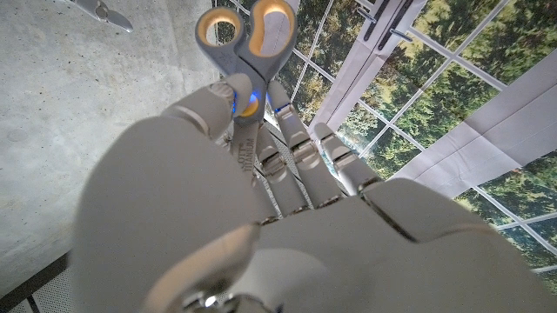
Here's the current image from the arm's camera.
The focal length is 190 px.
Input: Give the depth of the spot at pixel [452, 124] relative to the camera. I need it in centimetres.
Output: about 49.2 centimetres
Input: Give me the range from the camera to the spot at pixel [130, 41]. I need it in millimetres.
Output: about 780 millimetres
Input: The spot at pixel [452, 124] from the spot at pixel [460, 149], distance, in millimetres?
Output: about 66 millimetres
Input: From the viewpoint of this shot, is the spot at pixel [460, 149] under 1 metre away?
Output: yes
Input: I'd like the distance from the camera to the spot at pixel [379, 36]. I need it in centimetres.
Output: about 50.9 centimetres
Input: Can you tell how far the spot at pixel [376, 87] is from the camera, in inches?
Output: about 22.4 inches
